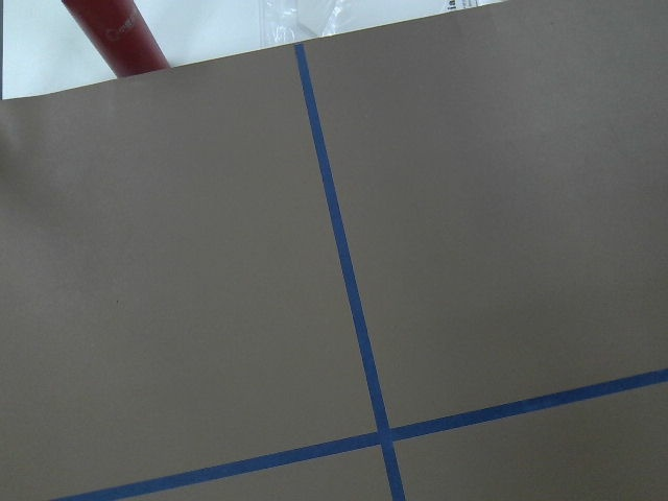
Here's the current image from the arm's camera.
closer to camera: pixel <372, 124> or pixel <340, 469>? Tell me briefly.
Pixel <340, 469>, by the look of it.
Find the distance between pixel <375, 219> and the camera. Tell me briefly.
Depth: 447 mm.
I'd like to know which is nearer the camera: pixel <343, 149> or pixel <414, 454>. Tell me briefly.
pixel <414, 454>
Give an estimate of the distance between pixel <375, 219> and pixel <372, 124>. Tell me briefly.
Just about 99 mm.
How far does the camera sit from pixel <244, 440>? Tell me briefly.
Depth: 398 mm.
